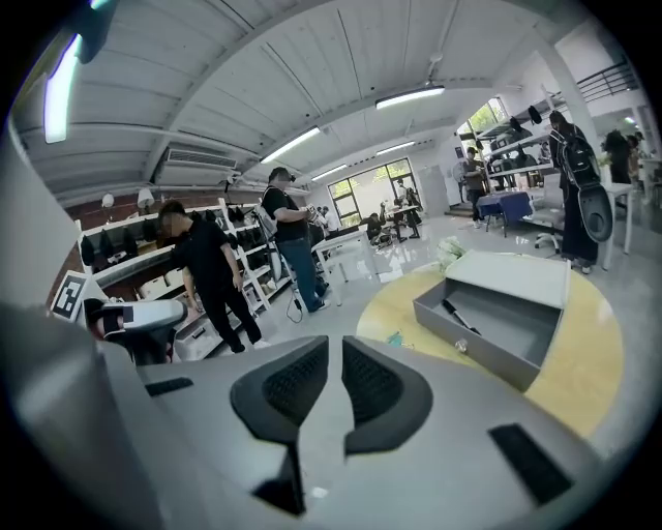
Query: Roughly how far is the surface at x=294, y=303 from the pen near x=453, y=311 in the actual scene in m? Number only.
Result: 2.25
